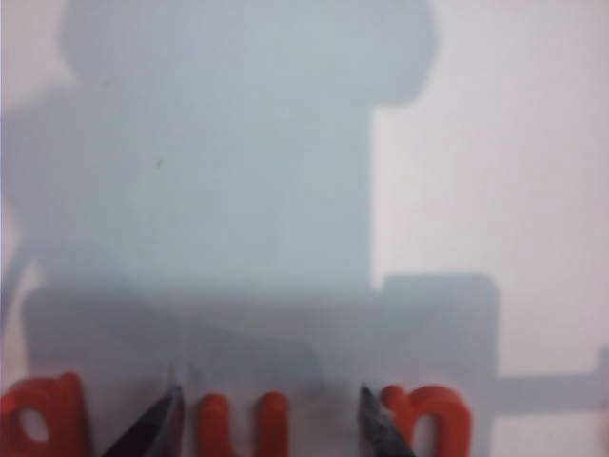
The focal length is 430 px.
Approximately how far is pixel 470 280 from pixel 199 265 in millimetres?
68

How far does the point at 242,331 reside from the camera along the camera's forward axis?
10.8 cm

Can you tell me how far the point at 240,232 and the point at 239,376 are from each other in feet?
0.121

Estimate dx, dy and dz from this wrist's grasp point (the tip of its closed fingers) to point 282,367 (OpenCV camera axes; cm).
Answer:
(0.2, -0.2, 1.4)

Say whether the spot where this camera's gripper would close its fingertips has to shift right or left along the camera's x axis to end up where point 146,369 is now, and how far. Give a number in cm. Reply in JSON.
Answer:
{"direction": "left", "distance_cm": 3.2}

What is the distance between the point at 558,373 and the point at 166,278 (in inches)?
4.14

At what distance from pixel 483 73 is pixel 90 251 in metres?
0.101

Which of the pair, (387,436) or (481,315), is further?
(481,315)

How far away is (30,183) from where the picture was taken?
0.323 ft

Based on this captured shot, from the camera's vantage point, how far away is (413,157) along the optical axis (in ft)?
0.342

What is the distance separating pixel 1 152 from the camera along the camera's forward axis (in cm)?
9.7

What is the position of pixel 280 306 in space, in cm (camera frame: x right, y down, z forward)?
(-0.7, 2.0, 10.8)

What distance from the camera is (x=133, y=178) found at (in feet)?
0.328

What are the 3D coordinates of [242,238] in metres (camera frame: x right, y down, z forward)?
(-0.016, 0.003, 0.104)

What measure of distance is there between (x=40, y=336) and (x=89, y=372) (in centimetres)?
1.4

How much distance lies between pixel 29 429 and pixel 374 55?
0.122m

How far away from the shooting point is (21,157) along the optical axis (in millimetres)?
97

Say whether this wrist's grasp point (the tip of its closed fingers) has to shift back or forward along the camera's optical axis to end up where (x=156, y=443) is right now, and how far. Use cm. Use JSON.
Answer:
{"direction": "back", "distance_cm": 1.8}

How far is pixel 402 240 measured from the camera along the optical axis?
0.352 ft

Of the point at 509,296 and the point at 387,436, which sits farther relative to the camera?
the point at 509,296

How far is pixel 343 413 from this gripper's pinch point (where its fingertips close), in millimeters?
27

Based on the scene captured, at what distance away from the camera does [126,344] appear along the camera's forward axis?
0.348ft

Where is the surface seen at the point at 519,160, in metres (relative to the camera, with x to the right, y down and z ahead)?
(0.051, -0.016, 0.106)

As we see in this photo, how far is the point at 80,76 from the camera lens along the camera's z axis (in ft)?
0.314
